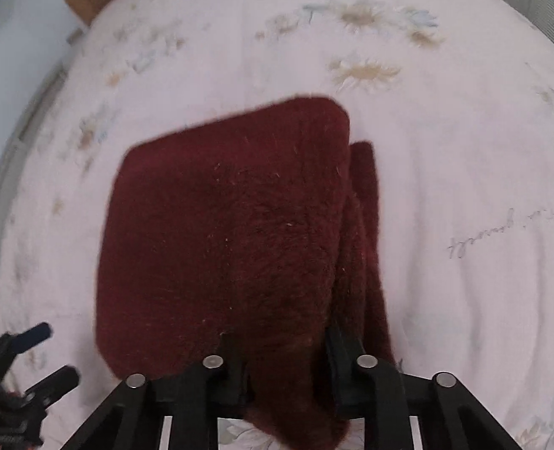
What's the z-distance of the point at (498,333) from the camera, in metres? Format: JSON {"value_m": 0.135}
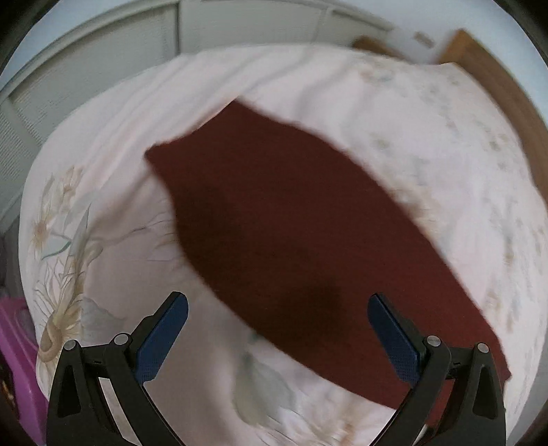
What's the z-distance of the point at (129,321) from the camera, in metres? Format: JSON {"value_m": 0.119}
